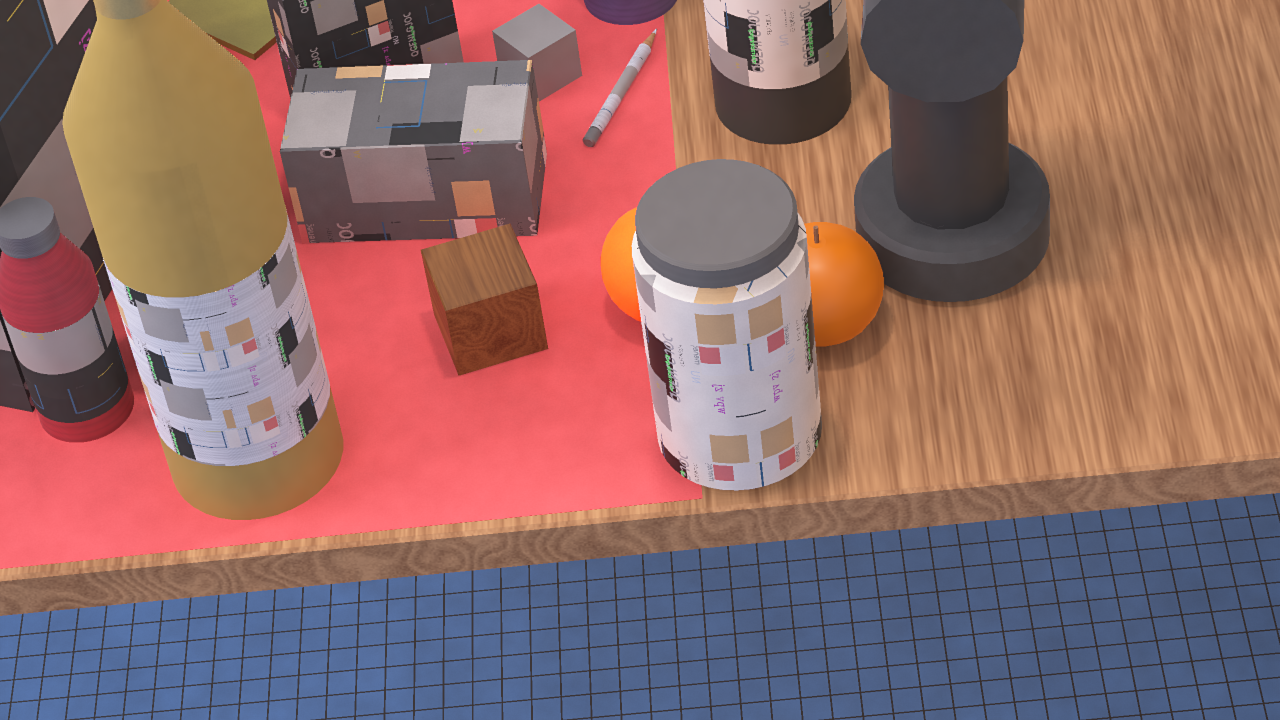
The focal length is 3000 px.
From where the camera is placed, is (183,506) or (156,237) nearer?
(156,237)

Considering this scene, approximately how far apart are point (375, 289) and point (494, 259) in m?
0.093

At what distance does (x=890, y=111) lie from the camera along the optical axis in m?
1.510

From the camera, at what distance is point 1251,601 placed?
2.202m

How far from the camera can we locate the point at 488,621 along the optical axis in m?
2.261

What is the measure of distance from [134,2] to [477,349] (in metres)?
0.313

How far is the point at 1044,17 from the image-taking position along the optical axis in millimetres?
1693

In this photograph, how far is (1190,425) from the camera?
4.815ft

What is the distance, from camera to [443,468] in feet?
4.910

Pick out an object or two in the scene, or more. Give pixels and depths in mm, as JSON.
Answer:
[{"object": "pen", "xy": [618, 91], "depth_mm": 1674}, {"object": "cube", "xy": [541, 47], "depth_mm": 1666}]

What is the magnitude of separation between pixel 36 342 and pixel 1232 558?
1064 millimetres

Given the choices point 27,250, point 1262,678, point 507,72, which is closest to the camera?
point 27,250

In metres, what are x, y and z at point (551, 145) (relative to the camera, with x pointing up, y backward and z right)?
(0.118, -1.659, -0.049)

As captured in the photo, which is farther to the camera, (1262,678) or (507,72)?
(1262,678)

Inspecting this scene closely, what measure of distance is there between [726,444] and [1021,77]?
1.124ft

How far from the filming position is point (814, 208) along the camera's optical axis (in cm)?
160.2

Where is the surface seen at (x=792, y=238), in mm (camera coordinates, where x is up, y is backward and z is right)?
(56, -1374, 70)

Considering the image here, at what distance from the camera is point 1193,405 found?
147.6 centimetres
